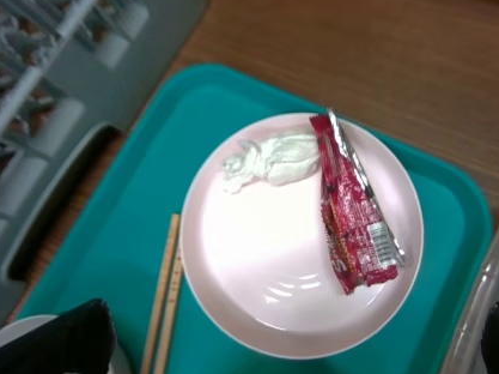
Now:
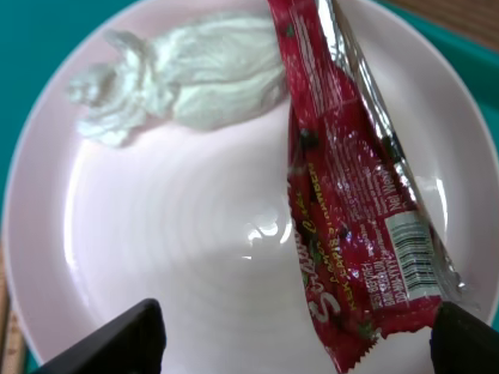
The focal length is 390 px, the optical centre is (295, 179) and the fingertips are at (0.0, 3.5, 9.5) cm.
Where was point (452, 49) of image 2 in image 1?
[397, 148]
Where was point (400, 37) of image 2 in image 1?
[371, 143]
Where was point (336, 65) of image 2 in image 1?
[342, 155]
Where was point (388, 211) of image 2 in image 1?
[368, 222]
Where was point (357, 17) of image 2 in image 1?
[352, 135]
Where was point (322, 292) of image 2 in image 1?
[337, 258]
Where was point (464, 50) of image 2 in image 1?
[402, 149]
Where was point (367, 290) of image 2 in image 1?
[359, 262]
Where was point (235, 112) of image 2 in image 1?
[296, 175]
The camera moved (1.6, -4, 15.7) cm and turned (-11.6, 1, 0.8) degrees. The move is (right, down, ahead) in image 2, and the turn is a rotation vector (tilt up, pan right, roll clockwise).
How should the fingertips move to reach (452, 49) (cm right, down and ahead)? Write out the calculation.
In image 1: (397, 148)
Lens distortion: small
Corrected for the turn = (397, 148) rotated by (11.6, -1, -0.8) degrees = (392, 65)
Disparity in x = 392 − 452 = -60 px
Pixels from centre = 392 − 295 = 97 px
Depth = (focal length × move right − pixels from centre × move ahead) ÷ disparity = (390 × 1.6 − 97 × 15.7) ÷ (-60) = (624 − 1522.9) ÷ (-60) = -898.9 ÷ (-60) = 15.0 cm
Right of the camera = (x − centre x) × depth ÷ focal length = (452 − 295) × 15.0 ÷ 390 = 6.0 cm
Down from the camera = (y − centre y) × depth ÷ focal length = (49 − 179) × 15.0 ÷ 390 = -5.0 cm
Offset = (right, down, depth) − fingertips = (6.0, -5.0, 15.0) − (0.0, 3.5, 9.5) = (6.0, -8.5, 5.5) cm
Would the fingertips close on that exact spot? no
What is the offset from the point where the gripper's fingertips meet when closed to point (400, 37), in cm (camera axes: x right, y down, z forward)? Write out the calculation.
In image 1: (371, 143)
Lens distortion: small
Corrected for the turn = (371, 143) rotated by (11.6, -1, -0.8) degrees = (366, 60)
Disparity in x = 366 − 400 = -34 px
Pixels from centre = 366 − 295 = 71 px
Depth = (focal length × move right − pixels from centre × move ahead) ÷ disparity = (390 × 1.6 − 71 × 15.7) ÷ (-34) = (624 − 1114.7) ÷ (-34) = -490.7 ÷ (-34) = 14.4 cm
Right of the camera = (x − centre x) × depth ÷ focal length = (400 − 295) × 14.4 ÷ 390 = 3.9 cm
Down from the camera = (y − centre y) × depth ÷ focal length = (37 − 179) × 14.4 ÷ 390 = -5.2 cm
Offset = (right, down, depth) − fingertips = (3.9, -5.2, 14.4) − (0.0, 3.5, 9.5) = (3.9, -8.7, 4.9) cm
Would the fingertips close on that exact spot? no
